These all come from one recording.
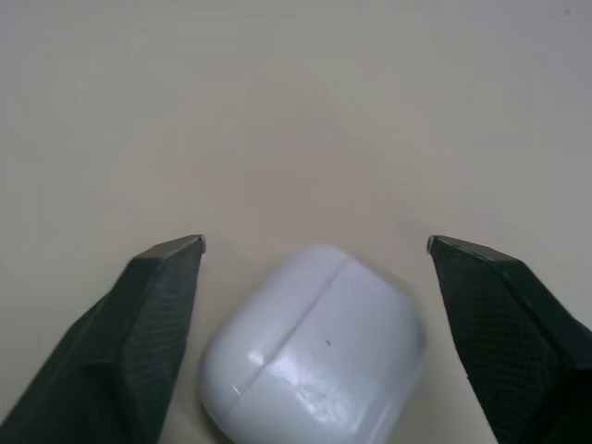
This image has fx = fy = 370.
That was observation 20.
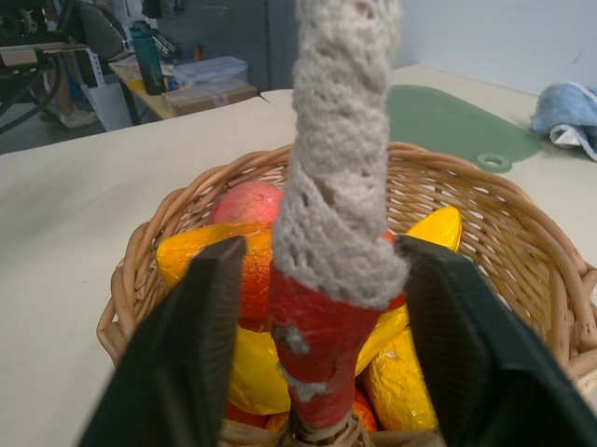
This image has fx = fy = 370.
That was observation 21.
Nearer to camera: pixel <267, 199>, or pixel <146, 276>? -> pixel <146, 276>
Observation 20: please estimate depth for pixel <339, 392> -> 77 mm
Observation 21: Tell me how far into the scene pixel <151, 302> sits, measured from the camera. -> 165 mm
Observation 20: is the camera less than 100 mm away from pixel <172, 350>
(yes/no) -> yes
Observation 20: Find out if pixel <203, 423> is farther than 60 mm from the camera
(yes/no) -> yes
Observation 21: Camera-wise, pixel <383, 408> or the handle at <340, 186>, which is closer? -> the handle at <340, 186>
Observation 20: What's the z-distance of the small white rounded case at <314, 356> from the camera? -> 80 mm
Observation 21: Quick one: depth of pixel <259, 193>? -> 212 mm
